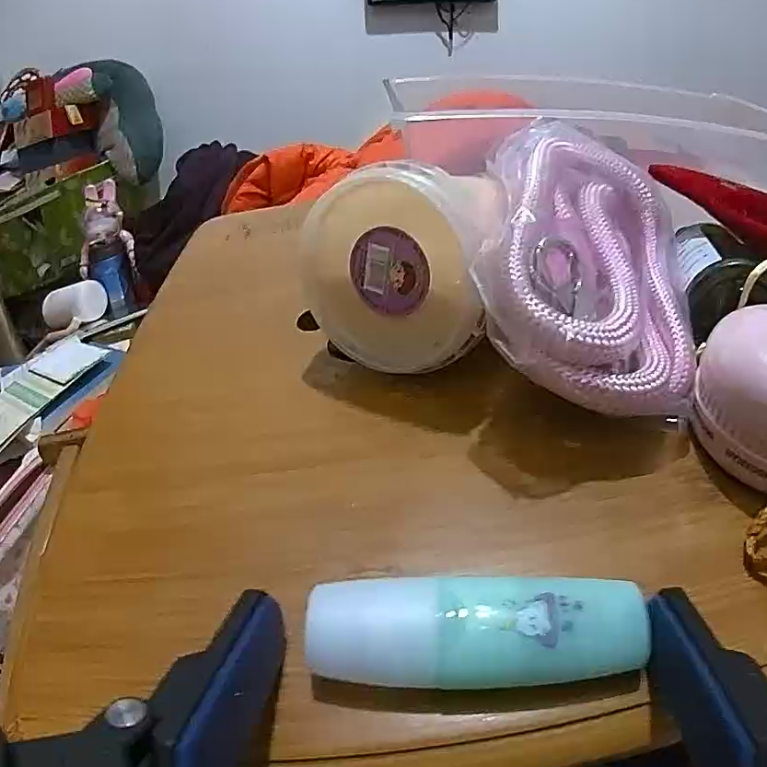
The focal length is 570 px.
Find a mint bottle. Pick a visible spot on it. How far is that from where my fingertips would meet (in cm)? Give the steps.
Where the fingertips would meet: at (464, 596), depth ≈ 13.1 cm
Mint bottle: at (476, 633), depth ≈ 10.2 cm
Forward = object depth - fingertip depth = 10.2 - 13.1 = -2.9 cm
Right of the fingertips ≈ 0.2 cm
Down from the fingertips ≈ 0.0 cm
Total distance = sqrt(forward^2 + right^2 + down^2) = sqrt((-2.9)^2 + 0.2^2 + 0.0^2) = 2.9 cm
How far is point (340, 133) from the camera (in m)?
1.623
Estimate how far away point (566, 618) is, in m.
0.105
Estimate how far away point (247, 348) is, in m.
0.205
